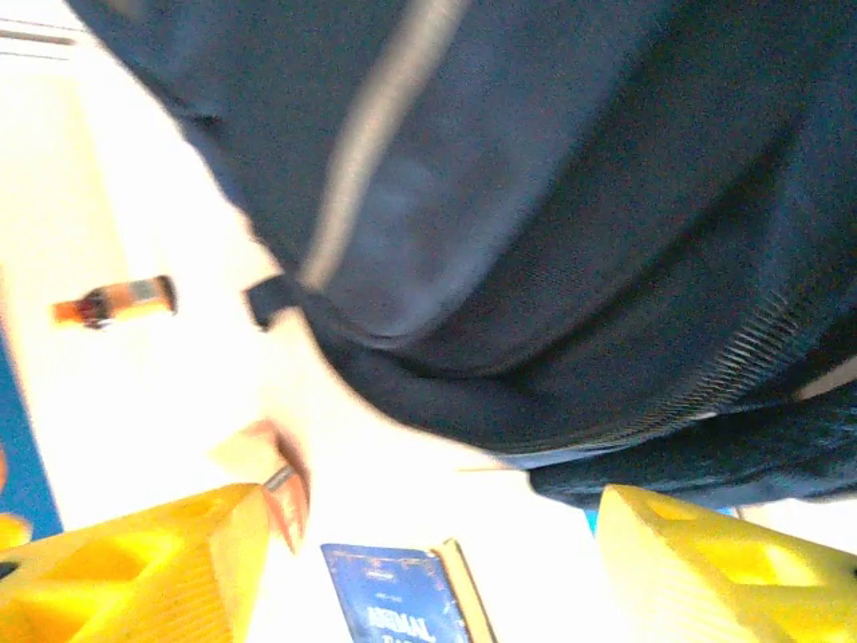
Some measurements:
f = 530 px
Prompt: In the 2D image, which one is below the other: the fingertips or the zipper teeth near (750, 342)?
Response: the fingertips

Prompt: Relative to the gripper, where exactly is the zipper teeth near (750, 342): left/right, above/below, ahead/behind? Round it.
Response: right: 6 cm / up: 2 cm / forward: 3 cm

